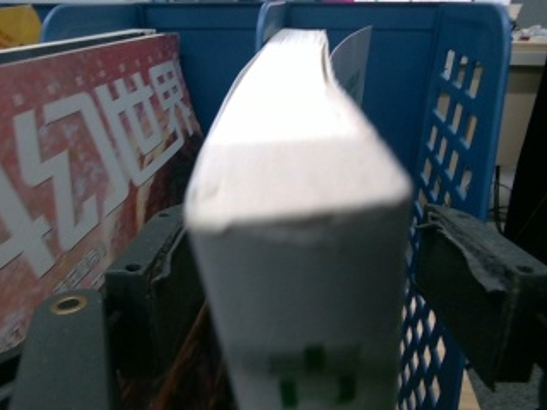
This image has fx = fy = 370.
what is distance of pixel 467,115 to the camera
Round it. -> ~15 cm
what is distance of pixel 137,53 to the camera
Round it. -> ~16 cm
what is distance of pixel 224,43 to the camera
Round it. -> ~21 cm
what is distance of pixel 535,289 to the camera
Round it. -> ~6 cm
what is distance of pixel 527,99 to the camera
Round it. -> ~122 cm
what is distance of pixel 529,110 to the camera
Round it. -> ~123 cm
Tell me if pixel 129,93 is nearer to the camera than 8 cm. -> nope
What is the direct line distance between pixel 137,53 and pixel 535,289? Round it. -> ~16 cm
